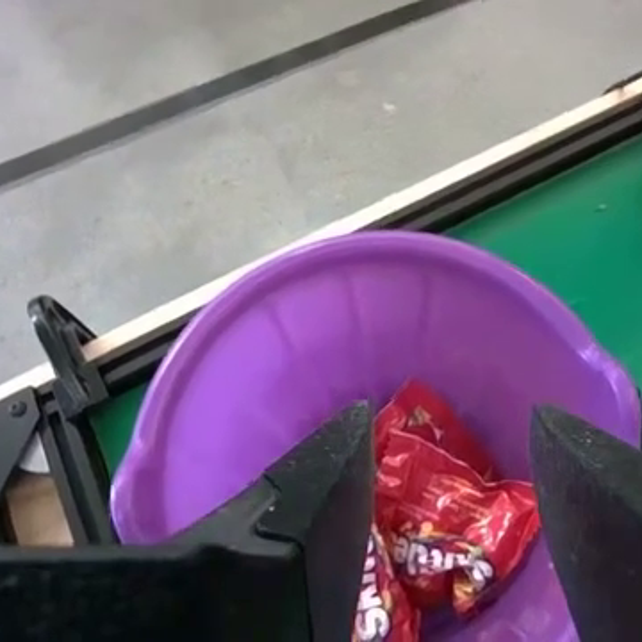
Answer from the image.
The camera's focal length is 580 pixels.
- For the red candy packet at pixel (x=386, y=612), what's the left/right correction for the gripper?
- Maybe 1.6 cm to the left.
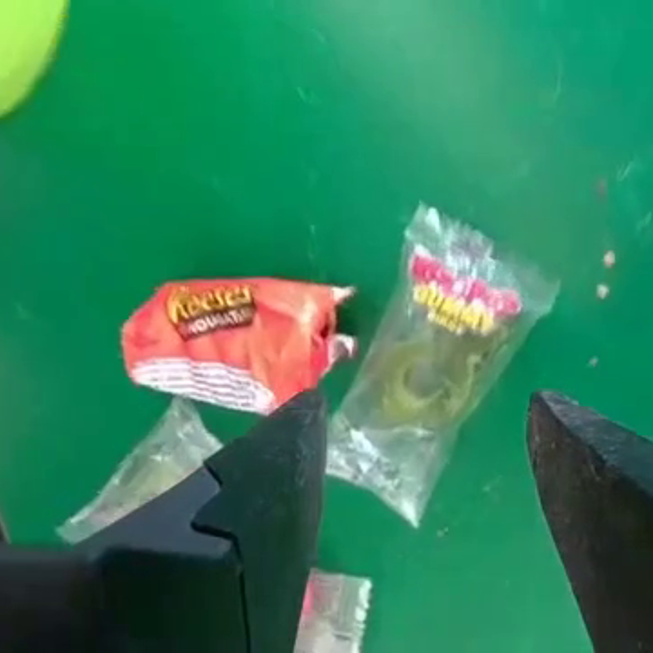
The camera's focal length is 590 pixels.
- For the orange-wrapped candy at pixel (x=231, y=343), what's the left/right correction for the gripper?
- Maybe 5.3 cm to the left.
